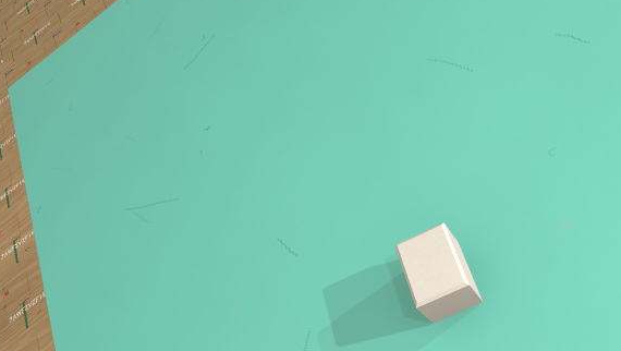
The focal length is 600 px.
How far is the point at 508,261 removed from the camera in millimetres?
195

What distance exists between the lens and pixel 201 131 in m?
0.301

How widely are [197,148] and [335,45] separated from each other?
0.082 metres

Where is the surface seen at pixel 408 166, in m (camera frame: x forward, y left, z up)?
(0.233, -0.038, 0.004)

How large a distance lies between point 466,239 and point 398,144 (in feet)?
0.172

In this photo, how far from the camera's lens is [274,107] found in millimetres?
284

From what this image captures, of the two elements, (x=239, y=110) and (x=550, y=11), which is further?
(x=239, y=110)

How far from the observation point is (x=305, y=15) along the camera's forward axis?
12.03 inches

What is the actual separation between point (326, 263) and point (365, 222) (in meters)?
0.022

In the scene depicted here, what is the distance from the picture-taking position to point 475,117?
0.749 feet

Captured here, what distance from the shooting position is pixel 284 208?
0.252m

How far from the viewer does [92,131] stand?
344 mm

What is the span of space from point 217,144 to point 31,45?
7.600ft

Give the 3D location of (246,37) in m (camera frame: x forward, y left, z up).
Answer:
(0.319, 0.033, 0.072)

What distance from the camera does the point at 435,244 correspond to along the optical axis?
18.9cm
